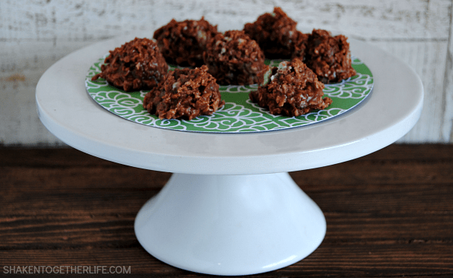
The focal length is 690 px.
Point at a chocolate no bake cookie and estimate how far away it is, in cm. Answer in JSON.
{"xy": [291, 91], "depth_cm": 42.8}
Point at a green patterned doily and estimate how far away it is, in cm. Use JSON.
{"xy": [232, 107], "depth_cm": 44.1}
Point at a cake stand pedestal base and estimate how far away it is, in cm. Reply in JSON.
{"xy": [231, 223], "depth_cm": 49.4}
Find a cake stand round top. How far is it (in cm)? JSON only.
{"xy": [217, 146], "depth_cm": 38.9}
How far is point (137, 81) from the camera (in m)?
0.460
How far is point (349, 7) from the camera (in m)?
0.660
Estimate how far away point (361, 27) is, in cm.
66.8
